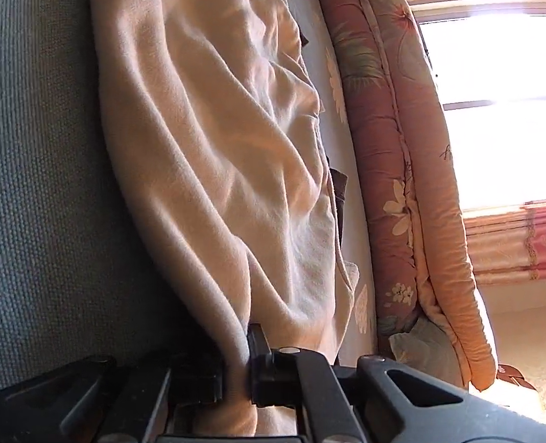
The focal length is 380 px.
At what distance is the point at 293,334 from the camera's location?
165mm

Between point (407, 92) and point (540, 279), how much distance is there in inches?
77.23

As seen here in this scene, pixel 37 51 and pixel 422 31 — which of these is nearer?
pixel 37 51

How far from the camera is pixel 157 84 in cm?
11.7

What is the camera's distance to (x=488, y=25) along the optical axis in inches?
82.49

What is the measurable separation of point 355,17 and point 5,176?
2.898 feet

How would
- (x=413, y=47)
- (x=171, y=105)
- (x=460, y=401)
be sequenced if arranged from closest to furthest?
(x=460, y=401)
(x=171, y=105)
(x=413, y=47)

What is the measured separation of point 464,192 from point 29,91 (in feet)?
8.357

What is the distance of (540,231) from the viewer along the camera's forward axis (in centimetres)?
194.4

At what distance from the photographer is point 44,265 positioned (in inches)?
3.05

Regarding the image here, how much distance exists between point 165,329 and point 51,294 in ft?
0.148

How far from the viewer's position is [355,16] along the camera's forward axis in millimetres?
777

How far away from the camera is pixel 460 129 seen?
7.363 ft

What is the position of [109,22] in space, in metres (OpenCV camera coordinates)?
(-0.049, -0.063, 0.099)

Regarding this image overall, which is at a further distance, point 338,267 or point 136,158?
point 338,267

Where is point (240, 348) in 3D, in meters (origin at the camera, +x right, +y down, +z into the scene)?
(-0.008, 0.034, 0.098)

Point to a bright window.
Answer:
(510, 109)

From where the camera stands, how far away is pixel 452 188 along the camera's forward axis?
2.540 feet
